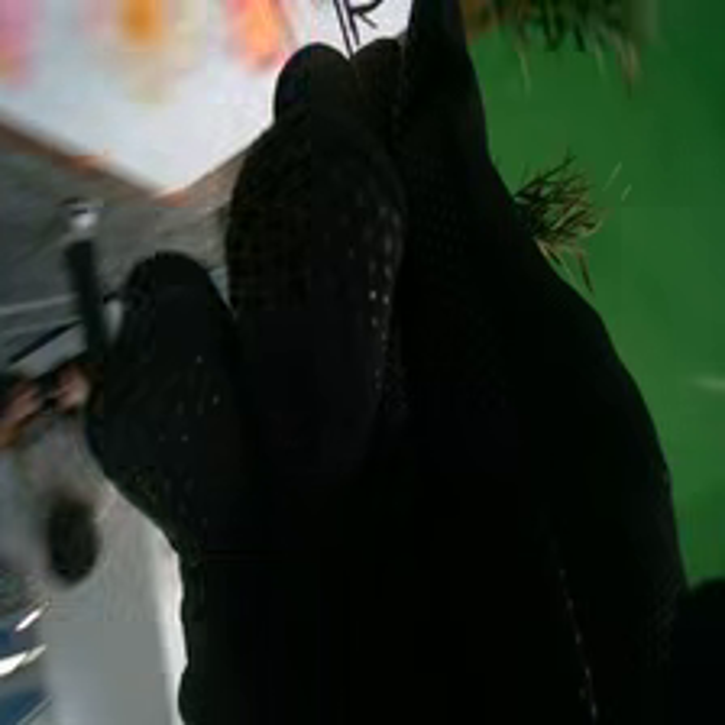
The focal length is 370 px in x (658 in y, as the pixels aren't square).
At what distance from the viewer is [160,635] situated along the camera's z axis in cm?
264.7

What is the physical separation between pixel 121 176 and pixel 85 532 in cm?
181.5

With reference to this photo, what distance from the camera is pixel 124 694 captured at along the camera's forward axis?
8.752 ft

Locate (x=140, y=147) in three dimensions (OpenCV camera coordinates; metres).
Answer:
(-0.207, -0.110, 0.333)

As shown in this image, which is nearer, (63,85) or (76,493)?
(63,85)

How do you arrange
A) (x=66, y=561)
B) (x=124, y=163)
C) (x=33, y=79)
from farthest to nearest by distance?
(x=66, y=561), (x=124, y=163), (x=33, y=79)

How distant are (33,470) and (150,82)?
1.96 m

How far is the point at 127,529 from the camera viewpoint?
8.817 ft

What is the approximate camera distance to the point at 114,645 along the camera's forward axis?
8.818ft

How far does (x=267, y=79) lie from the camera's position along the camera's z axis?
1.079ft

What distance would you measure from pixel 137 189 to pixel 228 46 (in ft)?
0.54

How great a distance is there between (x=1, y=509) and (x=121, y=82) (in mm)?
2039

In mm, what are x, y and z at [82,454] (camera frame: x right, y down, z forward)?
(-1375, 258, 1757)

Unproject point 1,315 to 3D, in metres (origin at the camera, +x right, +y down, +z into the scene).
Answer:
(-2.025, -0.140, 2.019)

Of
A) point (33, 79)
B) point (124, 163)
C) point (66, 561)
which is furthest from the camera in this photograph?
point (66, 561)

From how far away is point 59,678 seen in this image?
2772mm

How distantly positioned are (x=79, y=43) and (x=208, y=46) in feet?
0.27

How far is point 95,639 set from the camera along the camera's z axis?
2715 mm

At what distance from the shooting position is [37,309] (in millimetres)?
2106

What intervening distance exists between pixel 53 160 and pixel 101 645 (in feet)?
10.55

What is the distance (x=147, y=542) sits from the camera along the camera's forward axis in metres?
2.67

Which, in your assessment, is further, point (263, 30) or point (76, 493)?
point (76, 493)

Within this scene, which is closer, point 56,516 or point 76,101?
point 76,101
